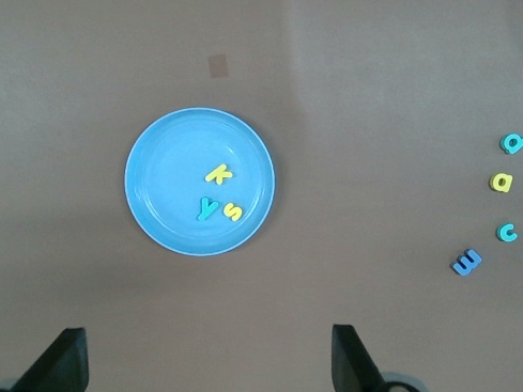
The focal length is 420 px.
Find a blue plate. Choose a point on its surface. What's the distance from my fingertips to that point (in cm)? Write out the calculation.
Where the fingertips would meet: pixel (211, 334), depth ≈ 16.4 cm
Blue plate: pixel (165, 185), depth ≈ 56.6 cm
Ahead = object depth − fingertip depth = 56.6 − 16.4 = 40.2 cm
Right of the fingertips ≈ -8.8 cm
Down from the fingertips ≈ -5.2 cm
Total distance = √(ahead² + right² + down²) = √(40.2² + (-8.8)² + (-5.2)²) = 41.5 cm
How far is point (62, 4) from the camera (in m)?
0.55
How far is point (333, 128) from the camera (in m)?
0.56
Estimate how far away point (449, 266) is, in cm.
58.3
